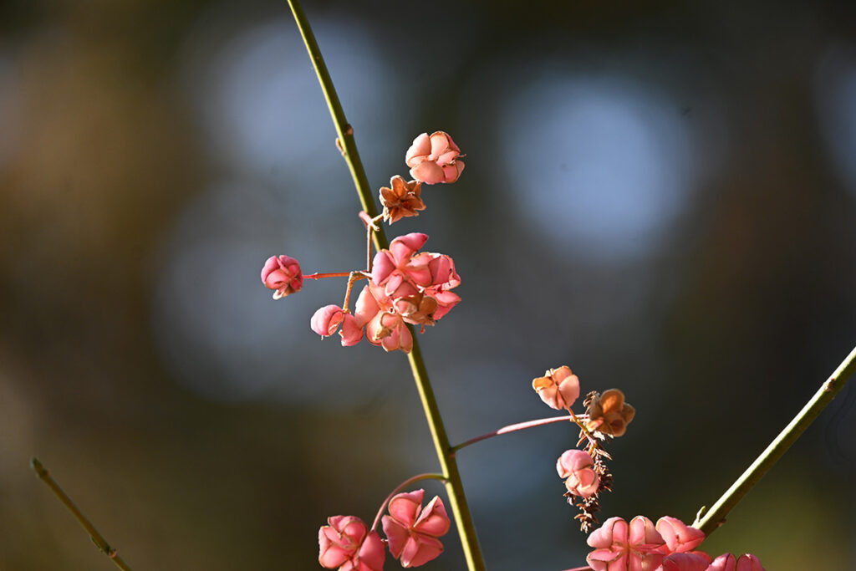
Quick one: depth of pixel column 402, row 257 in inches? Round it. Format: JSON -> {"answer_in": 7}
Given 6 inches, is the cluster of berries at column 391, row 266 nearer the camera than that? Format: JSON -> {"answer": false}
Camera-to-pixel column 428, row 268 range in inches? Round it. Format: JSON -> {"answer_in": 7}
